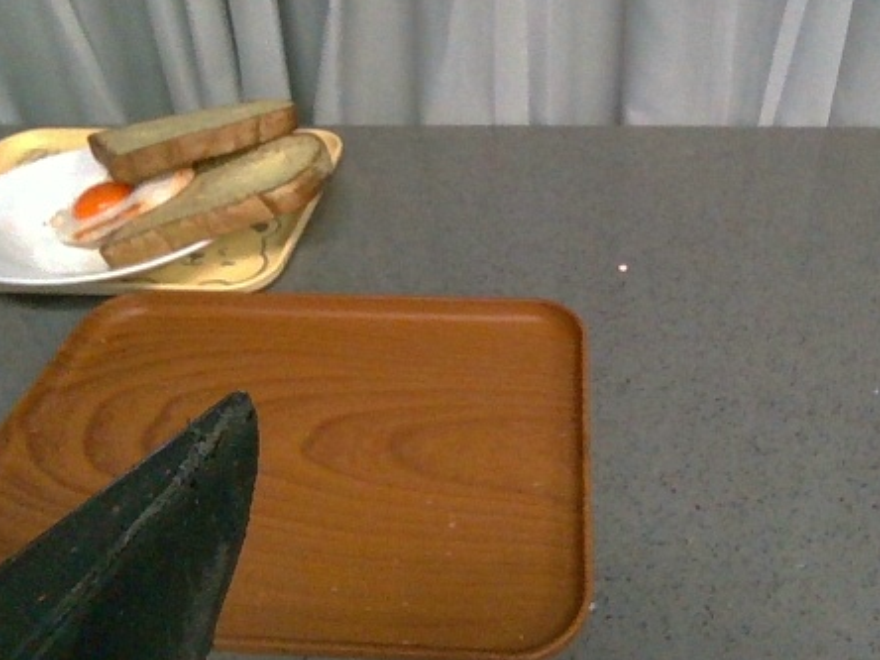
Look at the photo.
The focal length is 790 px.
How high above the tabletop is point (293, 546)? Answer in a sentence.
It's 0 mm up.
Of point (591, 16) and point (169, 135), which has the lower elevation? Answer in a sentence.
Point (169, 135) is lower.
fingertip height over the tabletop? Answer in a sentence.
The drop is 239 mm.
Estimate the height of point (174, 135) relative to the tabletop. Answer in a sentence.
It's 78 mm up.
